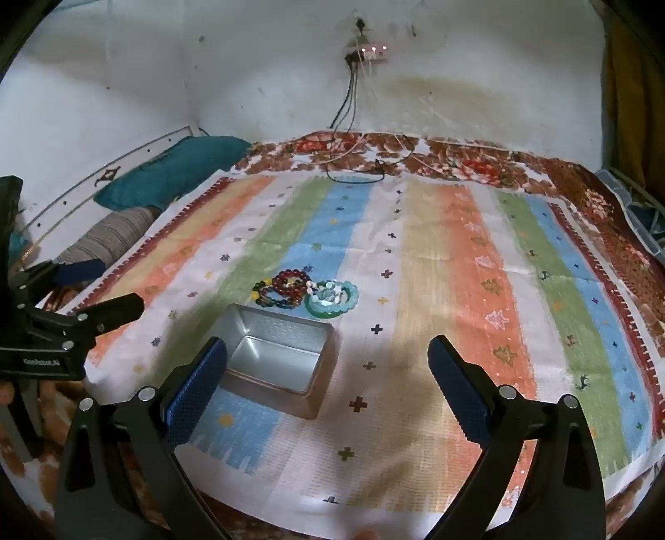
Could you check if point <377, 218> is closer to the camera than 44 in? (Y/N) Y
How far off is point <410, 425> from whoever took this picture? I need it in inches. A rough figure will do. Estimated at 9 in.
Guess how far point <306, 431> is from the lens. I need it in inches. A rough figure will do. Around 9 in.
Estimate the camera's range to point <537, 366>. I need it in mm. Approximately 249 mm.
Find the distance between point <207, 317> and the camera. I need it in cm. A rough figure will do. Maybe 37 cm.
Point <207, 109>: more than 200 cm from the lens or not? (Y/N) N
